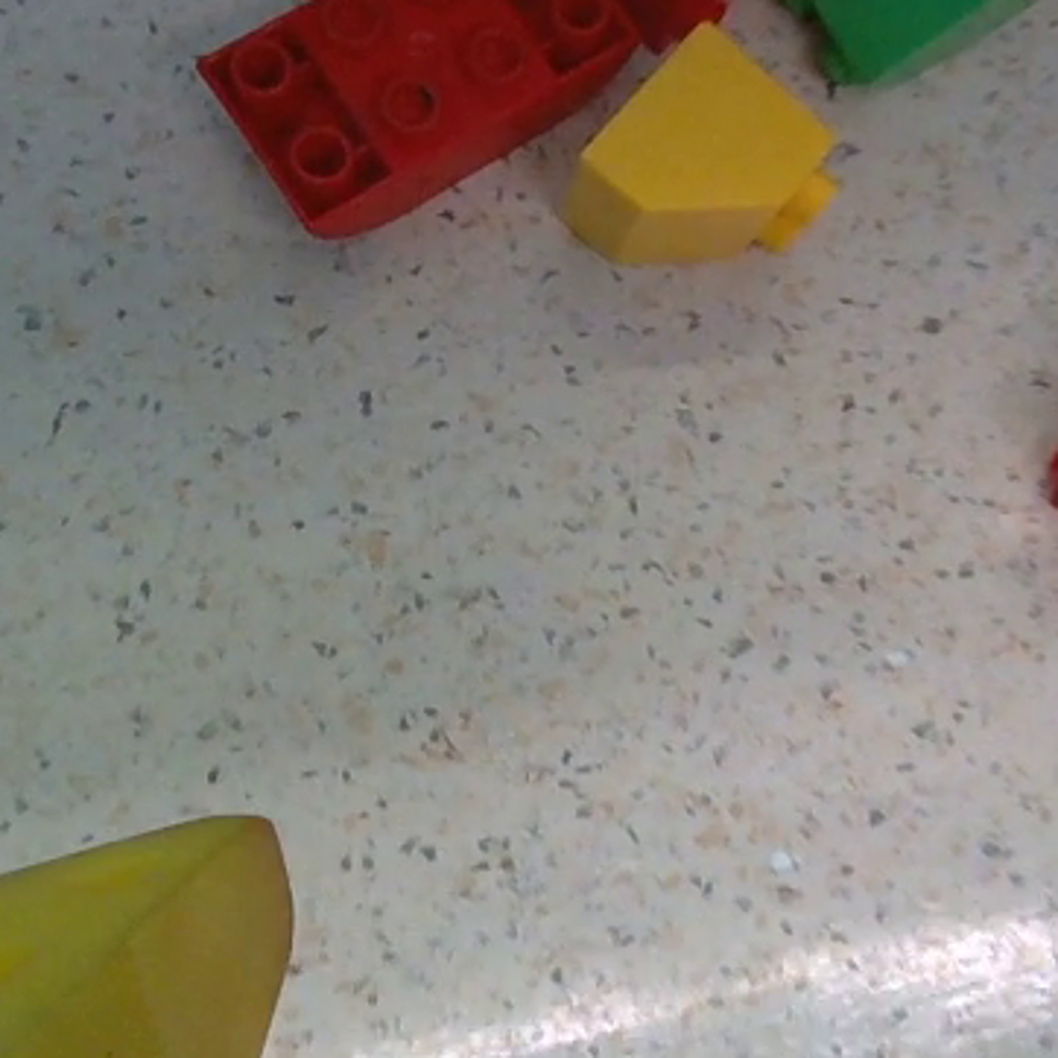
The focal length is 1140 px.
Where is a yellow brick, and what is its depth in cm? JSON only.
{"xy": [699, 173], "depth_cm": 17.6}
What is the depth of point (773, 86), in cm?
18.0
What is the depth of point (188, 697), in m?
0.18
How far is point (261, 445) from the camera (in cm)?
18.9
